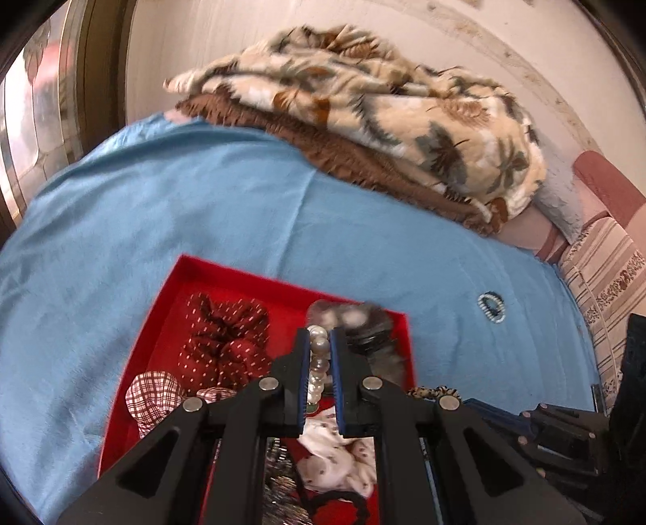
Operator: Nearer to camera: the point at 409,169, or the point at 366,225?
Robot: The point at 366,225
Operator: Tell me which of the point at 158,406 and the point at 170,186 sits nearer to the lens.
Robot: The point at 158,406
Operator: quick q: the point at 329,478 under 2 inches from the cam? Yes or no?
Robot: No
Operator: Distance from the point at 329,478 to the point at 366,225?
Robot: 13.7 inches
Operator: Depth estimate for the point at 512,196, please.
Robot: 18.1 inches
